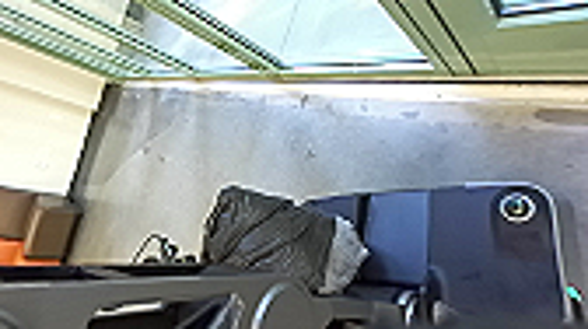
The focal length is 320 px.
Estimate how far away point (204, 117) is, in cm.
211.2
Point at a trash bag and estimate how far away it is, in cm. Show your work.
Pixel: (267, 236)
Edge pixels: (207, 220), (326, 251)
Apparent size = √((326 - 207)² + (251 - 220)²) = 123 px
True size ≈ 27.3 cm
Distance from the camera = focal length · true size / apparent size = 320 · 27.3 / 123 = 71.0 cm
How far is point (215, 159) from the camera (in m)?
1.903
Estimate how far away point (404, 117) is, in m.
1.084
